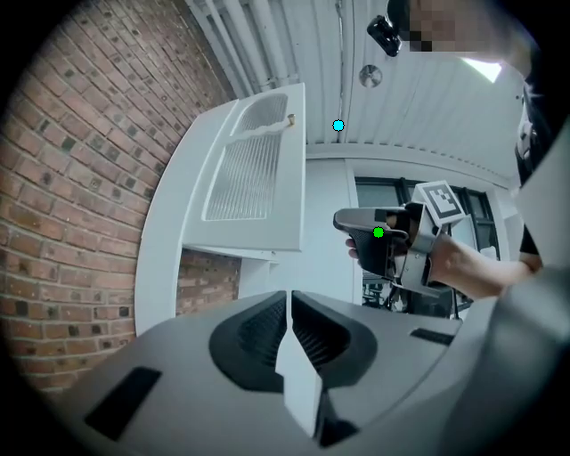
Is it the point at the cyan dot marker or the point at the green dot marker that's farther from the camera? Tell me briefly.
The more distant is the point at the cyan dot marker.
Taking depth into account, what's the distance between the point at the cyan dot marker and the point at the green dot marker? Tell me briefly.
Just about 1.93 metres.
